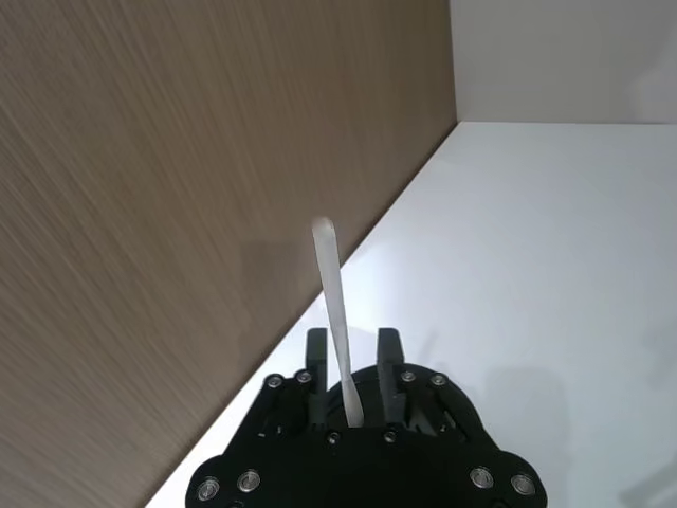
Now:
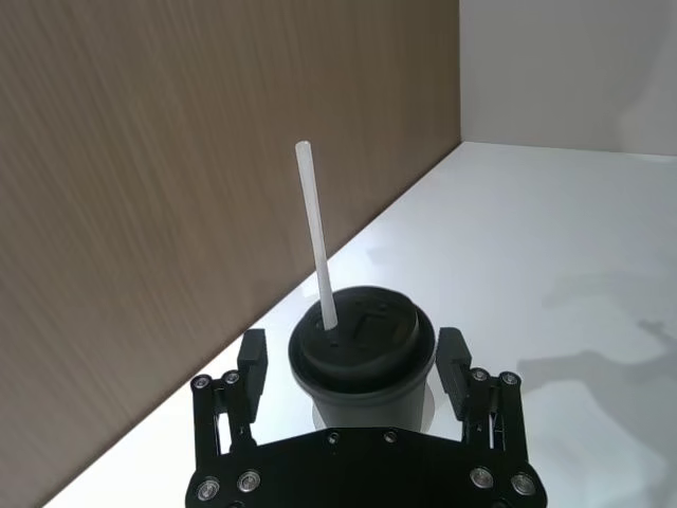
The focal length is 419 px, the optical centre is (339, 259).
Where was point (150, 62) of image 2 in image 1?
[90, 99]
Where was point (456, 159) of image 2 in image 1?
[455, 142]
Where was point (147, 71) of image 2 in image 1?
[87, 111]
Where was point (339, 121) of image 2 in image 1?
[328, 125]
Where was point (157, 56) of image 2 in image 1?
[97, 90]
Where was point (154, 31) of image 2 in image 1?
[89, 57]
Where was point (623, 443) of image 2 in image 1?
out of view
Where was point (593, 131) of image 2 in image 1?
[605, 102]
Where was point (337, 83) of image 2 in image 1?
[323, 81]
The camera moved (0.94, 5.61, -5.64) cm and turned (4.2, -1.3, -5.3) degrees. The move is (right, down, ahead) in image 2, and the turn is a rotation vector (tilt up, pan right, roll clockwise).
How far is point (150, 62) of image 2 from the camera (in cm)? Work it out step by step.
In image 1: (90, 99)
Lens distortion: small
Corrected for the turn = (90, 99) rotated by (-4.2, 1.3, 5.3) degrees = (123, 114)
Shift in y = 114 - 62 = 52 px
Pixels from centre = 114 - 259 = -145 px
Depth = (focal length · move down - pixels from centre · move ahead) / shift = (419 · 5.61 - (-145) · (-5.64)) / 52 = (2350.59 - 817.8) / 52 = 1532.79 / 52 = 29.5 cm
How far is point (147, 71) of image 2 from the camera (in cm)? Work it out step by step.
In image 1: (87, 111)
Lens distortion: small
Corrected for the turn = (87, 111) rotated by (-4.2, 1.3, 5.3) degrees = (118, 125)
Shift in y = 125 - 71 = 54 px
Pixels from centre = 125 - 259 = -134 px
Depth = (focal length · move down - pixels from centre · move ahead) / shift = (419 · 5.61 - (-134) · (-5.64)) / 54 = (2350.59 - 755.76) / 54 = 1594.83 / 54 = 29.5 cm
